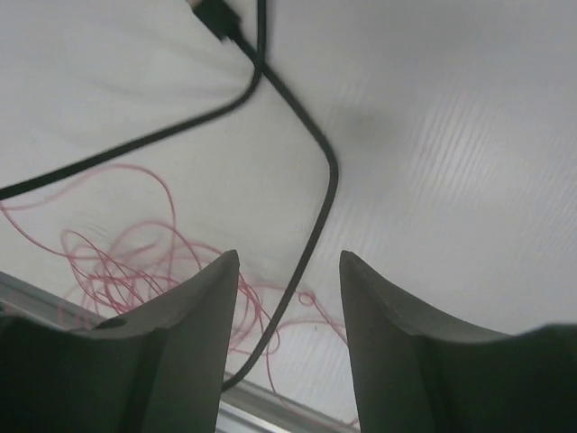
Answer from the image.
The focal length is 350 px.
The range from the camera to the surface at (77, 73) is 280 mm.
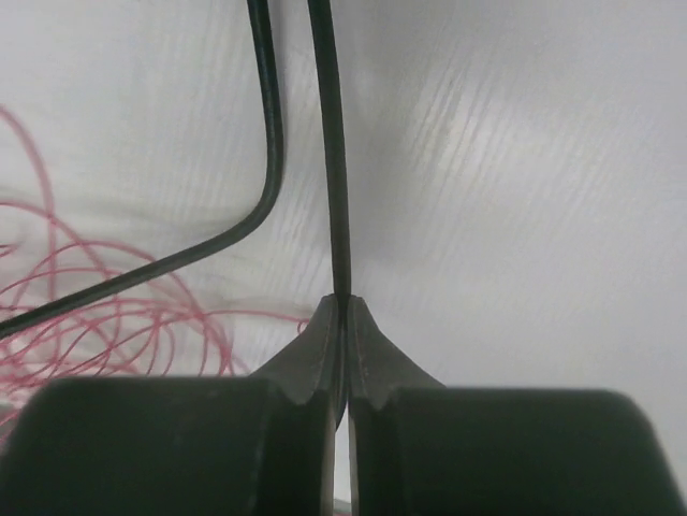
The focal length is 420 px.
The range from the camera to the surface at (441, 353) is 202 mm.
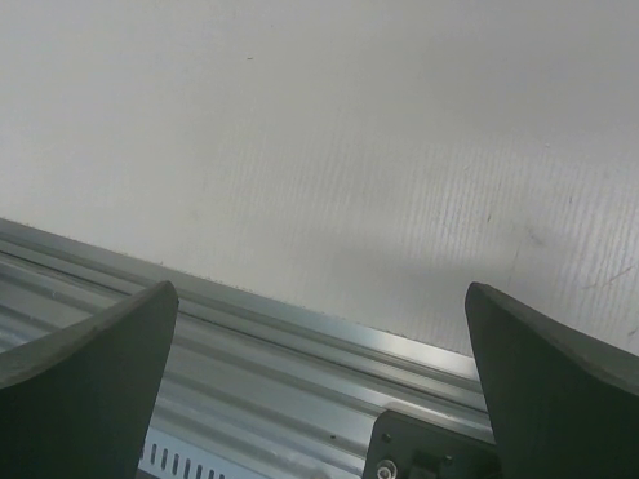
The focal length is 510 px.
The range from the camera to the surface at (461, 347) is 317 mm.
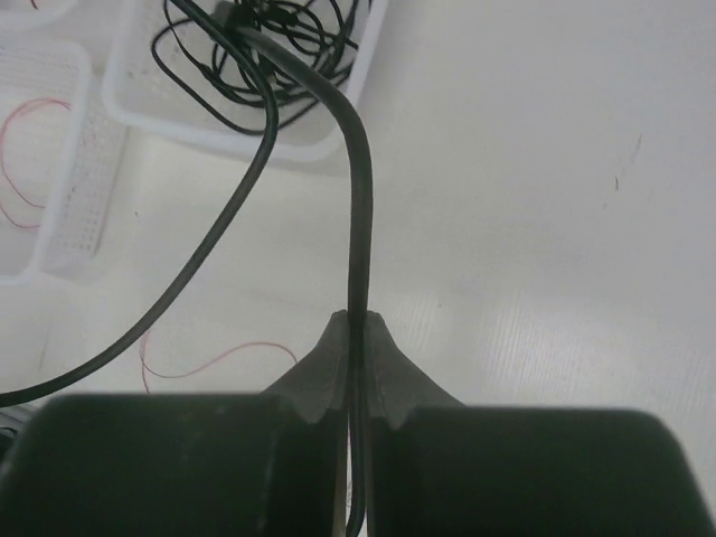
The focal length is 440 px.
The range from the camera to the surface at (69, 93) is 561 mm.
